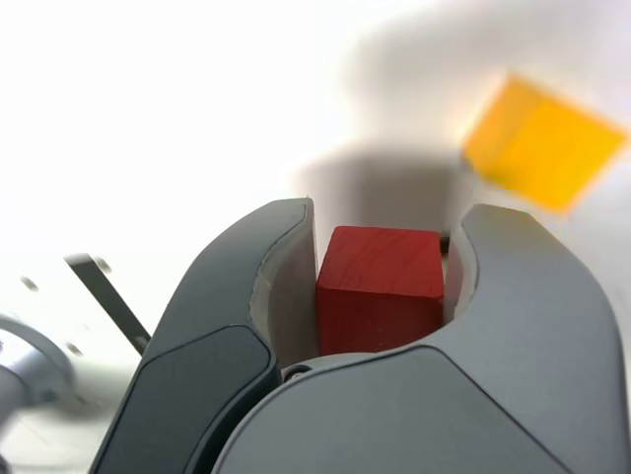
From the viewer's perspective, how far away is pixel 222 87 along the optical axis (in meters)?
0.187

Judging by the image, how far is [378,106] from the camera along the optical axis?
18.7 centimetres

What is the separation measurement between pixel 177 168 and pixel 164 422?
6.86 inches

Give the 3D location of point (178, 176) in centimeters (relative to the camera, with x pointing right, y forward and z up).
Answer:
(-7.5, 21.6, 3.4)

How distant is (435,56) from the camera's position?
17.3 centimetres

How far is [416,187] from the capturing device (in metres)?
0.208

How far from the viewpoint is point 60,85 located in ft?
0.631

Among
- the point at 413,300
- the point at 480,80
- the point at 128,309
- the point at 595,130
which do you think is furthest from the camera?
the point at 128,309

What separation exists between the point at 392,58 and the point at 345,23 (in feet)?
0.086

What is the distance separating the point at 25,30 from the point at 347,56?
15.2 centimetres

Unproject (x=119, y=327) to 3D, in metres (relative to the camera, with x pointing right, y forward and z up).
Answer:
(-0.145, 0.288, -0.067)

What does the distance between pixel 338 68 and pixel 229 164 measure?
76mm

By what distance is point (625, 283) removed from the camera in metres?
0.232

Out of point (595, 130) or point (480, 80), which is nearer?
point (595, 130)

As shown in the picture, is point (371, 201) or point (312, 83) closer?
point (312, 83)

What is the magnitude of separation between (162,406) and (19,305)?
294mm

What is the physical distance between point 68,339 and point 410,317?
0.964ft

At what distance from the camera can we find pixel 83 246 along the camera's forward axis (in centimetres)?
24.8

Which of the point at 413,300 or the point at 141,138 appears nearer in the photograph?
the point at 413,300

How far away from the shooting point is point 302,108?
0.190 meters

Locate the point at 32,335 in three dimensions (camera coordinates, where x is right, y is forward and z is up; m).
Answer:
(-0.215, 0.292, -0.075)

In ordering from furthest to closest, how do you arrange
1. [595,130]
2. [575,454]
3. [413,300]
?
[595,130]
[413,300]
[575,454]

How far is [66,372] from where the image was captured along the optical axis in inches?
12.50
